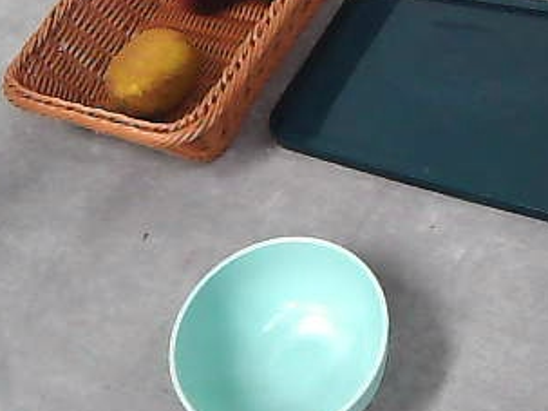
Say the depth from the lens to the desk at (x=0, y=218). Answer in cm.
Close to 61 centimeters.
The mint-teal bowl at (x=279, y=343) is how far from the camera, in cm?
Looks like 47 centimeters.
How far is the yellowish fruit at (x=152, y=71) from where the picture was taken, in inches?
Somewhere near 23 inches.
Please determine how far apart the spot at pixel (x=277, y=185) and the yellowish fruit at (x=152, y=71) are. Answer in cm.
~12 centimeters
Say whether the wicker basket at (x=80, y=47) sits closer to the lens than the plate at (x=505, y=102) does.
nope
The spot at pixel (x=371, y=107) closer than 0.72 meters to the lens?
yep
